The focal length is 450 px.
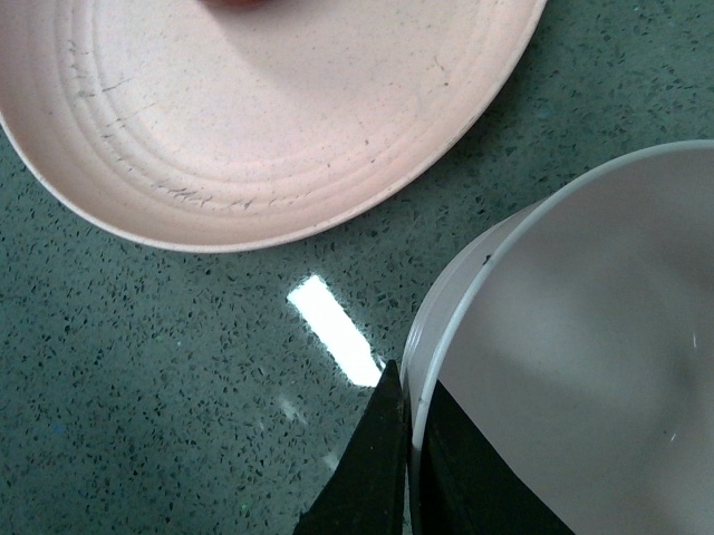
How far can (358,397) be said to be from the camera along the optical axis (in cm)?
17.3

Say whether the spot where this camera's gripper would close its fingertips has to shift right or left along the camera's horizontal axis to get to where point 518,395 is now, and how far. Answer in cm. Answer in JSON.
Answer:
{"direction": "right", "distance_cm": 4.1}

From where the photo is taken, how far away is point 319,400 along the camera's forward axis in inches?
6.97

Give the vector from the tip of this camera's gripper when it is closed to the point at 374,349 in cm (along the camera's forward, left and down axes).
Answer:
(7.4, 0.1, 0.7)

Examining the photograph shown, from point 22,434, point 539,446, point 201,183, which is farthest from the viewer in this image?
point 22,434

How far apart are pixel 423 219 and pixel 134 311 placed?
0.136 meters

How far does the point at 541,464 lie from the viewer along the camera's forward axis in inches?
5.17

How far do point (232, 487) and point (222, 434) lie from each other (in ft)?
0.072

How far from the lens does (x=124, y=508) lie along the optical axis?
0.633 feet

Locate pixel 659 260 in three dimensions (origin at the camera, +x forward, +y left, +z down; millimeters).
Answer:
(127, -87, -4)

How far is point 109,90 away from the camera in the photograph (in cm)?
20.2

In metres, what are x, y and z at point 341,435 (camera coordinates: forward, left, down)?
(0.173, 0.006, 0.063)

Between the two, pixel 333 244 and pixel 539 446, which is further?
pixel 333 244

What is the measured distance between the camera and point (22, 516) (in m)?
0.207

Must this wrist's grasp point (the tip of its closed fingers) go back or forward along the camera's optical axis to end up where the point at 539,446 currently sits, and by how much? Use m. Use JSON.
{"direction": "forward", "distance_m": 0.032}

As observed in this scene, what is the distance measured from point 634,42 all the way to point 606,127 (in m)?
0.034

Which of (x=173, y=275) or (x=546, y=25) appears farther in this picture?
(x=173, y=275)

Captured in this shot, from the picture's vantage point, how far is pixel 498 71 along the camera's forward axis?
0.502 feet

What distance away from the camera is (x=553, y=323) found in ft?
0.452

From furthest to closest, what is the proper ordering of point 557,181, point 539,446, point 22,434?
point 22,434 > point 557,181 > point 539,446

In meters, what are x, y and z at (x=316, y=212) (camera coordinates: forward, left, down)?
(0.166, 0.015, -0.023)

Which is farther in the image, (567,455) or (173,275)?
(173,275)

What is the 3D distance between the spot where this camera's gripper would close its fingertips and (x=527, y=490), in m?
0.041

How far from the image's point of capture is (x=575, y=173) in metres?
0.164

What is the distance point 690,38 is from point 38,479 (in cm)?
33.0

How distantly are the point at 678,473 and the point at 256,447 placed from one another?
146 millimetres

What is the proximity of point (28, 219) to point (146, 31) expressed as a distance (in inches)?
4.41
